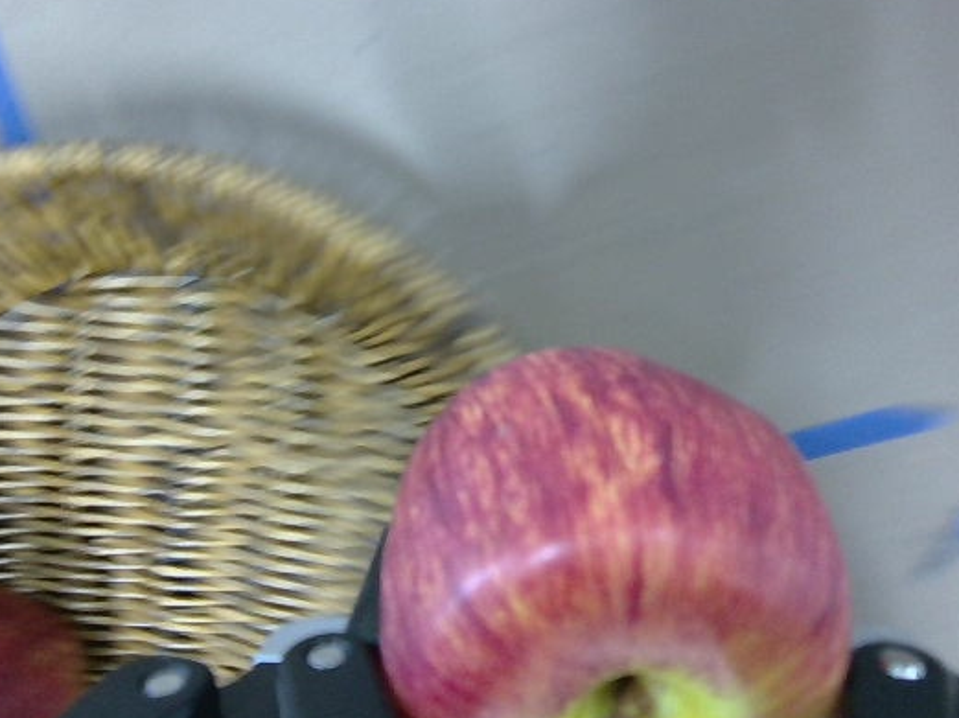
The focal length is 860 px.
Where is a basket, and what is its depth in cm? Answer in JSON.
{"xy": [120, 387], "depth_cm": 24.8}
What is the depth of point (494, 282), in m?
0.240
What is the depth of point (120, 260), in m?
0.233
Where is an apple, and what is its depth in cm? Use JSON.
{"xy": [613, 545], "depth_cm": 9.7}
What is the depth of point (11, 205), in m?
0.212
